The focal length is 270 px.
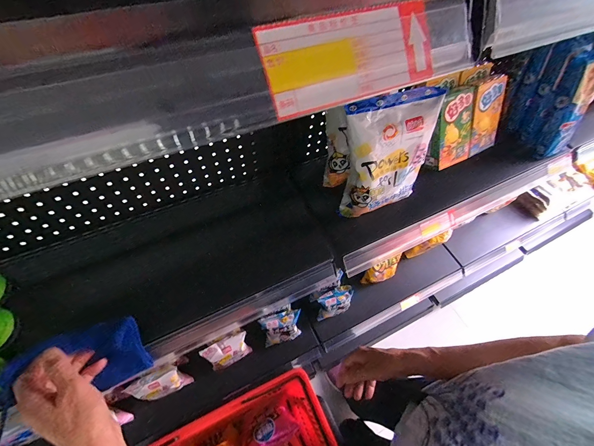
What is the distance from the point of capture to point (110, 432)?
293 millimetres

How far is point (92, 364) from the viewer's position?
0.366m

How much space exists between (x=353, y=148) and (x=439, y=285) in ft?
2.890

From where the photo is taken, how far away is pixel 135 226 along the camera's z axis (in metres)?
0.517

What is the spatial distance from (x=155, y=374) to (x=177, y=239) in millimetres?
466

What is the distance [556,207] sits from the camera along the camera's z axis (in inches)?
47.71

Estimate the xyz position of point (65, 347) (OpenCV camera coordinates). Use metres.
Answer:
(-0.308, 0.166, 0.357)

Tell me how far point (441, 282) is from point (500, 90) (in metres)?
0.755

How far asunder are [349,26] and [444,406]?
42.8cm

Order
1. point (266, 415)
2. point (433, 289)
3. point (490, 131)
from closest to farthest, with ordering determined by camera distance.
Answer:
point (490, 131), point (266, 415), point (433, 289)

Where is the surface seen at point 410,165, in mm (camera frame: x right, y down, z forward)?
(197, -100, 465)

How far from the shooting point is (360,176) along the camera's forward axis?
0.460 meters

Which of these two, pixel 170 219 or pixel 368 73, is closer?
pixel 368 73

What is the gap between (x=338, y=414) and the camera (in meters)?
1.134

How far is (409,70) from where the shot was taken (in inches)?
5.67

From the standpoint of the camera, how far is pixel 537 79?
20.72 inches

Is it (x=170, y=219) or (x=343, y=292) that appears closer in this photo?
(x=170, y=219)

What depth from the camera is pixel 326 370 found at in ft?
3.900

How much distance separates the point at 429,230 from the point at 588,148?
0.532 m

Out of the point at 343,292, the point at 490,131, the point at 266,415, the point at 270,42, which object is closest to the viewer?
the point at 270,42

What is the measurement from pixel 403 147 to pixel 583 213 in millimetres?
1500

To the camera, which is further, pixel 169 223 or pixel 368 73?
pixel 169 223

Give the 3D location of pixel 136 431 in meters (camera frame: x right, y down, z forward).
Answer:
(-0.492, 0.642, 0.824)
